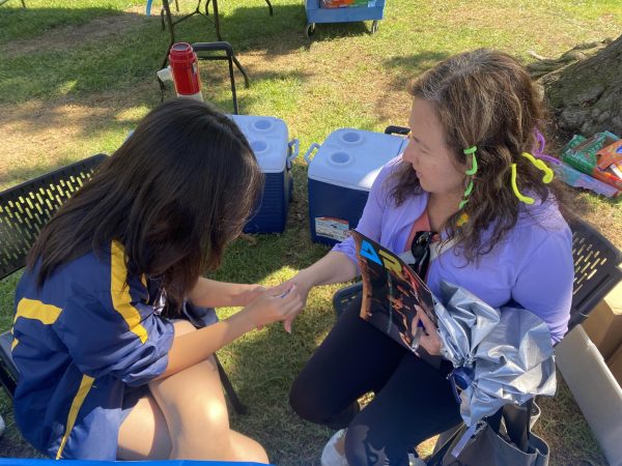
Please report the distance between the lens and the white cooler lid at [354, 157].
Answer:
approximately 263 centimeters
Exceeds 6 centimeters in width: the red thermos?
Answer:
yes
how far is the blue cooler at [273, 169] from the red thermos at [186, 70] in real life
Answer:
approximately 60 centimeters
